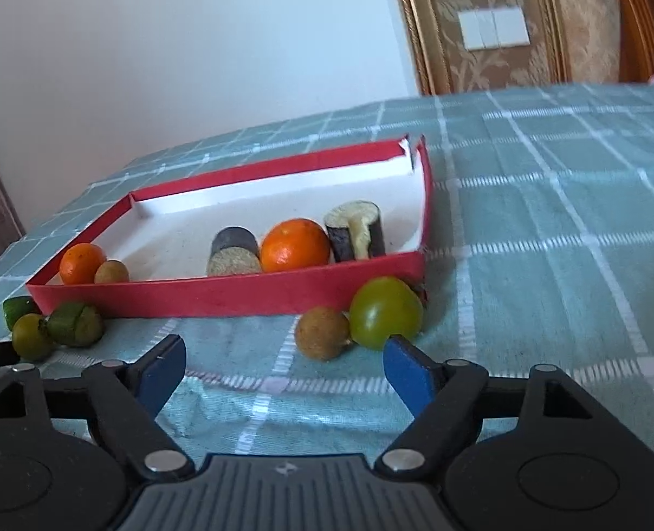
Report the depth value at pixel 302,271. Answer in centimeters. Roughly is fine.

21 centimeters

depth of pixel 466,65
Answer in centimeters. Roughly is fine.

80 centimeters

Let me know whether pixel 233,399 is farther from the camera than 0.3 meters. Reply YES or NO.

NO

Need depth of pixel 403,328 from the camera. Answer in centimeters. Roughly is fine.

18 centimeters

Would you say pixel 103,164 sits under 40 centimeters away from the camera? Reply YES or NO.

NO

